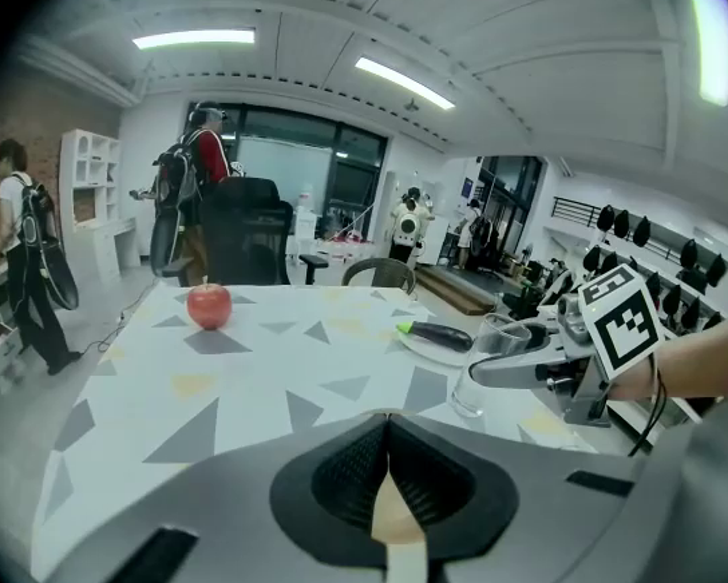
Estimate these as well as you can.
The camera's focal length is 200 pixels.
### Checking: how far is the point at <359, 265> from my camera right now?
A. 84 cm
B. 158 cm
B

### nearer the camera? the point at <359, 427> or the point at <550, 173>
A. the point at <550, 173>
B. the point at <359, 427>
B

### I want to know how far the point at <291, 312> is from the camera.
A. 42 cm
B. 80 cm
A

